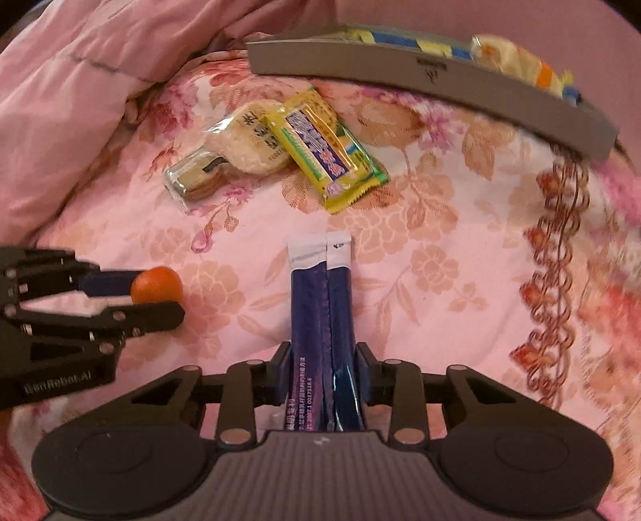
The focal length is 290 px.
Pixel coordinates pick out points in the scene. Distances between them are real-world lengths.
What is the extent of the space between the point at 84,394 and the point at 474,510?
0.701ft

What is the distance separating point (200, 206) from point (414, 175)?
0.575ft

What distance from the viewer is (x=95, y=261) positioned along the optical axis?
0.20m

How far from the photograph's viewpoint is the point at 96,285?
0.14 meters

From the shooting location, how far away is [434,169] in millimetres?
204

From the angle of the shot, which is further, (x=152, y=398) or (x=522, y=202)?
(x=522, y=202)

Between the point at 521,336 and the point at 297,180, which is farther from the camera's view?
the point at 297,180

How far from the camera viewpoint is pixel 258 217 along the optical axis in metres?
0.22

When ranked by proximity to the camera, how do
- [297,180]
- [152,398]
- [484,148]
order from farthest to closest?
[297,180], [484,148], [152,398]

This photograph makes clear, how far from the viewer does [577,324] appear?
14.9cm

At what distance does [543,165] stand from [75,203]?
46.3 centimetres

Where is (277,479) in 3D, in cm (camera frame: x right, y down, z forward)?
(-0.8, 3.6, 4.4)

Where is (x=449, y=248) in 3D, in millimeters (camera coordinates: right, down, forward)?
(86, -21, 190)

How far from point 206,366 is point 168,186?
0.17 metres

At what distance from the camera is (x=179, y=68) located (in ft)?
0.95

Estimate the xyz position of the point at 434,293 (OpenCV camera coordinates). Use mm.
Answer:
(69, 9, 176)

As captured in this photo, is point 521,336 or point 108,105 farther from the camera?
point 108,105

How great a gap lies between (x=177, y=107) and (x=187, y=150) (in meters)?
0.07

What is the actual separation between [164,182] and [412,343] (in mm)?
256

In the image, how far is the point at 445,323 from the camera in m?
0.17

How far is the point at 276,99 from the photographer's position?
0.765 ft

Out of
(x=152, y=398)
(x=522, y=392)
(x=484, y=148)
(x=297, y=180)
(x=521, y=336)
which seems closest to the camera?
(x=152, y=398)

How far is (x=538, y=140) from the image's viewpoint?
164 mm
